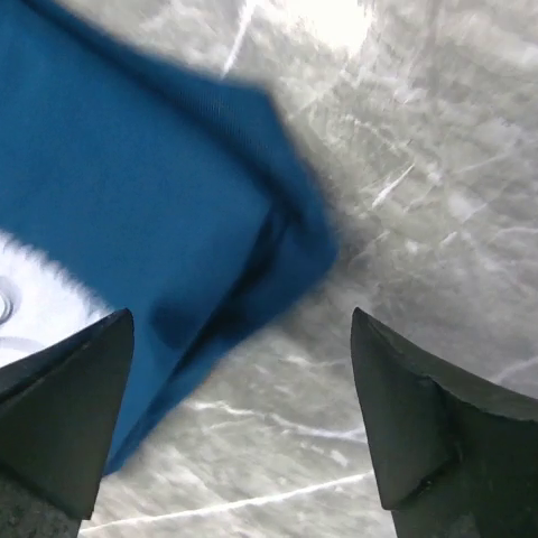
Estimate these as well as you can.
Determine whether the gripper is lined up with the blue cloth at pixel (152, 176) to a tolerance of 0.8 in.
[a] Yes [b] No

b

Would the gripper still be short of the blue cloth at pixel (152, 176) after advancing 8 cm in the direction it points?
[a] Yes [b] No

b

